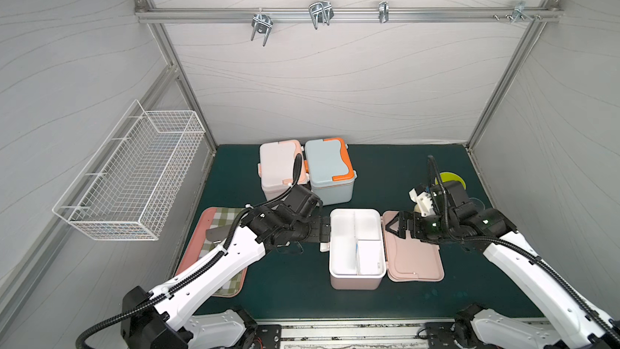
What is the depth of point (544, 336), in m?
0.499
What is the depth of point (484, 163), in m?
1.212
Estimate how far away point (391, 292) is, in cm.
84.0
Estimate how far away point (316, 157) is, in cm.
99.5
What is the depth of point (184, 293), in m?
0.419
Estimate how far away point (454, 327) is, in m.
0.689
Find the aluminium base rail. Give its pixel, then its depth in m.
(262, 338), 0.750 m
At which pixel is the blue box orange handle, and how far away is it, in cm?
(334, 176), 93.3 cm
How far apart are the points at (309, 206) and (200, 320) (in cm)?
30.5
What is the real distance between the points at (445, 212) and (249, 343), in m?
0.569
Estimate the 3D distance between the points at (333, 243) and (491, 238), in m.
0.442
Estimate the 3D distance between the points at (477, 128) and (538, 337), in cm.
87.9
